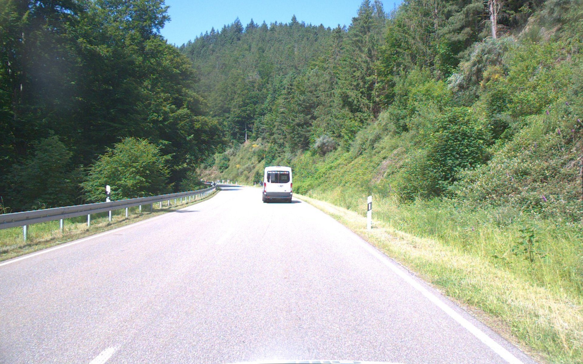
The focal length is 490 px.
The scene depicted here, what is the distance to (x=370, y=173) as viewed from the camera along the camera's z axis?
3908 cm

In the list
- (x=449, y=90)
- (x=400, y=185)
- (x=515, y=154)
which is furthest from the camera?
(x=449, y=90)

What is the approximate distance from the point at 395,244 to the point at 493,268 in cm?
299

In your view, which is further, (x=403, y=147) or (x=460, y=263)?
(x=403, y=147)

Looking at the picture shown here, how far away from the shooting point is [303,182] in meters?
69.0

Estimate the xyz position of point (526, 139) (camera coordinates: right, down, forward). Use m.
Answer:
(8.79, -1.45, 18.73)

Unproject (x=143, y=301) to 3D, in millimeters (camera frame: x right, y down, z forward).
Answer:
(-1928, 1483, 6196)

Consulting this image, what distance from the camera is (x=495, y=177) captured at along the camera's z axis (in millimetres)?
17341

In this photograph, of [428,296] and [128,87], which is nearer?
[428,296]

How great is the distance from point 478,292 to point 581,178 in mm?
9638

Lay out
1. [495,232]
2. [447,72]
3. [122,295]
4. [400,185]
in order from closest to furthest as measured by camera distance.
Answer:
1. [122,295]
2. [495,232]
3. [400,185]
4. [447,72]

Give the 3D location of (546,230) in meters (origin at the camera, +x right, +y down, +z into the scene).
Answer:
(5.36, 1.04, 10.51)

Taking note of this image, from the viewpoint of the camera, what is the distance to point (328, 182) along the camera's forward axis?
53.8 metres

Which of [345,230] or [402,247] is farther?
[345,230]

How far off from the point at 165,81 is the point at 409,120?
125 ft

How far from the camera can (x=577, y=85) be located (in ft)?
55.6

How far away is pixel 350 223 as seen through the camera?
17.5m

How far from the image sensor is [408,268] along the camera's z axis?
8728mm

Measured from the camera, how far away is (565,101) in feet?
55.5

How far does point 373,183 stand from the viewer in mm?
34535

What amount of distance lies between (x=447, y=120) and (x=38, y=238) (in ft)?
52.9

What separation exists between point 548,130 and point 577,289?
12.1 meters

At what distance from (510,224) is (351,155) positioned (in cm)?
4488
